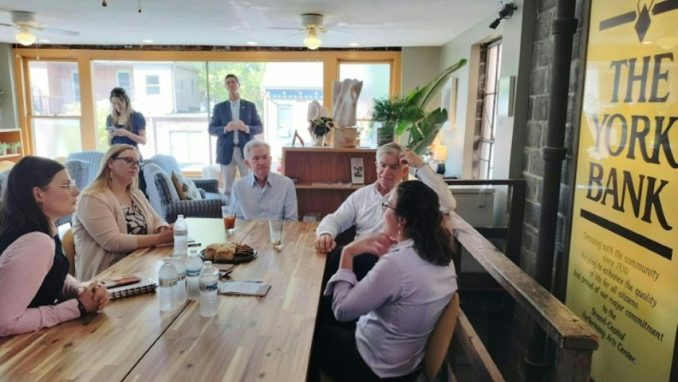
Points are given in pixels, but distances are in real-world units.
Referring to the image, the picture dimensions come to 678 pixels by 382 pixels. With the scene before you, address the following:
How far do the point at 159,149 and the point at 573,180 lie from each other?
7121 mm

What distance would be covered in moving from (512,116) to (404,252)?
6.44 feet

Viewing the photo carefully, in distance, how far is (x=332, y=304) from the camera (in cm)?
169

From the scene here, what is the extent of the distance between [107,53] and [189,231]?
233 inches

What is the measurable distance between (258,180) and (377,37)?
12.1 feet

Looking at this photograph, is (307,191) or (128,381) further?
(307,191)

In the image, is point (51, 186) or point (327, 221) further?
point (327, 221)

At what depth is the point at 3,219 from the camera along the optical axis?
59.7 inches

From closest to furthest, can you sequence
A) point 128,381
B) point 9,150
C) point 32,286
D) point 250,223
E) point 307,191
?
point 128,381 < point 32,286 < point 250,223 < point 307,191 < point 9,150

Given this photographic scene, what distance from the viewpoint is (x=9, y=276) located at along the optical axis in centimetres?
135

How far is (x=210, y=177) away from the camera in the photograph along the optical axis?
22.9 feet

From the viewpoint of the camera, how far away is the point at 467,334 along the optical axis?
2021 mm

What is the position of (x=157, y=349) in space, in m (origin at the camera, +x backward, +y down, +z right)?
(-1.34, 0.47, -0.54)

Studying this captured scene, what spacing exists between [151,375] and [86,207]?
1.35 m

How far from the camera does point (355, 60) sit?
7.19 m

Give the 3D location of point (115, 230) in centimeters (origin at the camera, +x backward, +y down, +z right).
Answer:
(-227, 20, -113)

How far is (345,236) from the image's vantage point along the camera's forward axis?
3.31 meters

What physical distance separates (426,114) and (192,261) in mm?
3001

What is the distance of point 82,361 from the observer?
126cm

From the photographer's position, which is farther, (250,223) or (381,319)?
(250,223)

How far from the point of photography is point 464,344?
203 centimetres

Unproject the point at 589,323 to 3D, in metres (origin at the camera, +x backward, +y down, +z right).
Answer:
(-2.20, 0.65, 1.23)

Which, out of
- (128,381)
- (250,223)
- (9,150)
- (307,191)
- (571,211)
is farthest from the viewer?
(9,150)
